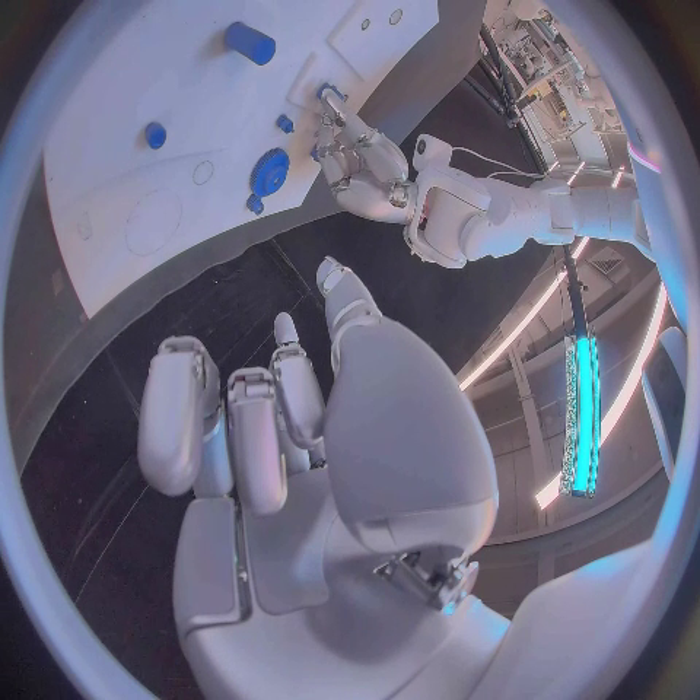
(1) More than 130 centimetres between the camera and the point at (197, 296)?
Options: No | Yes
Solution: No
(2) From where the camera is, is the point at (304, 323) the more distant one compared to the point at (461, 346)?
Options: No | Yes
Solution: No
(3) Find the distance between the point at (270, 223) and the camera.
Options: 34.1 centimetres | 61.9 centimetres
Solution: 34.1 centimetres
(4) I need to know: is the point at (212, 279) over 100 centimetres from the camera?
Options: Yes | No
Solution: No
